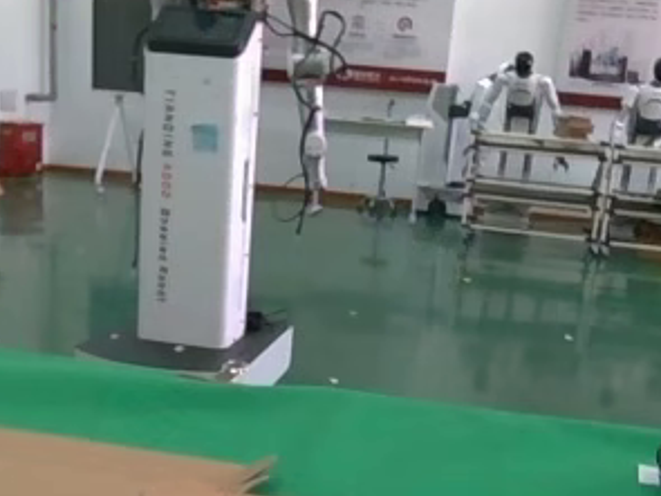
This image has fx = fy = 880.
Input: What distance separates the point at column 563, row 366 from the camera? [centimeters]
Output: 363.0 cm
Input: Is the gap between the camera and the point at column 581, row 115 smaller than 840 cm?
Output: yes
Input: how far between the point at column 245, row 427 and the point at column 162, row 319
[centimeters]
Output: 196.5 cm
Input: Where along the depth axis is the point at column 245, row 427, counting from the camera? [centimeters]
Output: 71.6 cm
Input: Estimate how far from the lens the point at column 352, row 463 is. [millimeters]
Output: 658 mm
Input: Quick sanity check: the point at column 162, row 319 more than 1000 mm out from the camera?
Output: yes
